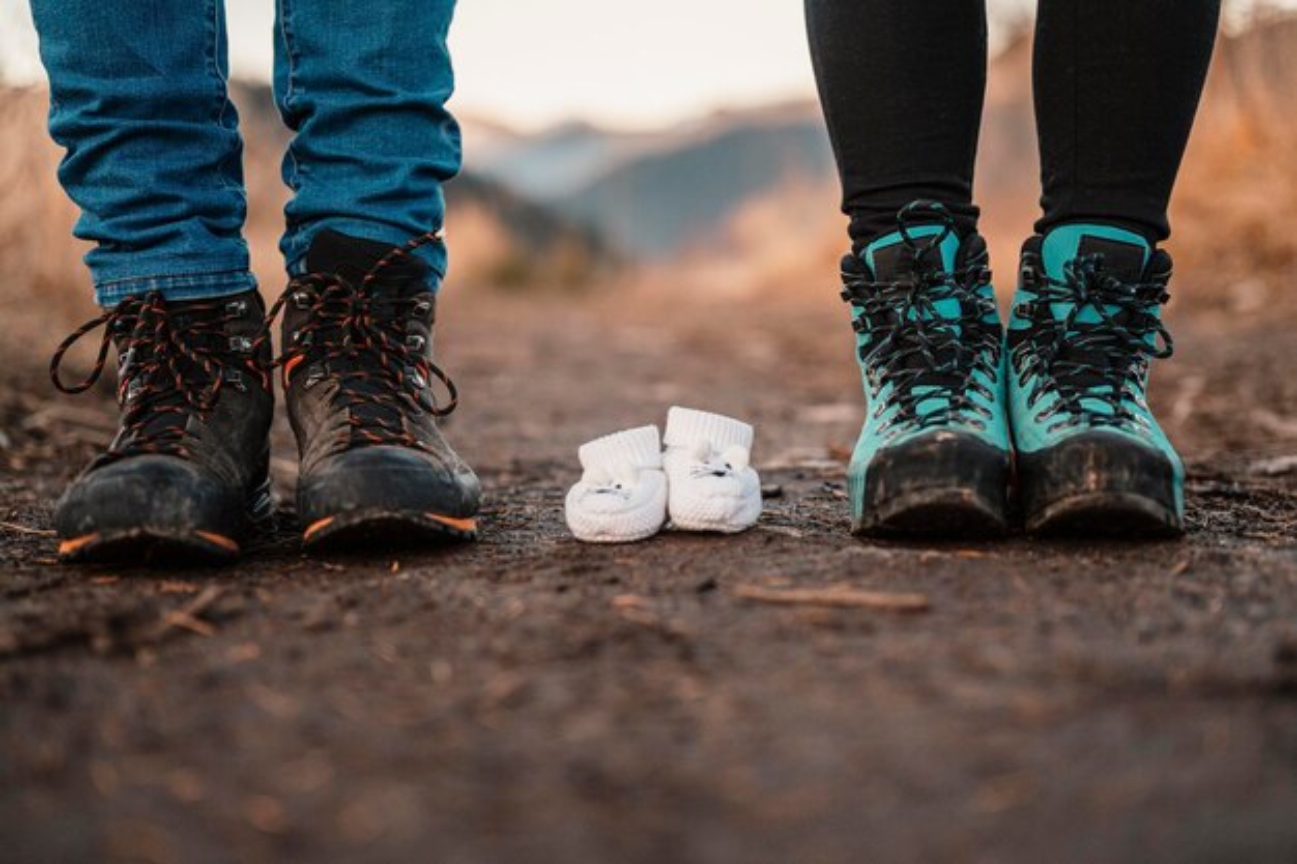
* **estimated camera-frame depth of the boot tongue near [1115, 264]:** 112.7 centimeters.
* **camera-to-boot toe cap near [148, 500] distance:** 106.0 centimeters.
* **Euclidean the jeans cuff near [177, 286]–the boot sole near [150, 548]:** 18.6 centimeters.
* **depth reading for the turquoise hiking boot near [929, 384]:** 112.6 centimeters.
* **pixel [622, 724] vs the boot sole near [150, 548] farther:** The boot sole near [150, 548].
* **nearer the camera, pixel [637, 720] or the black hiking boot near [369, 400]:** Pixel [637, 720].
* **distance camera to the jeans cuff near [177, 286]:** 115.4 centimeters.
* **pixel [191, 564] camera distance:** 108.9 centimeters.
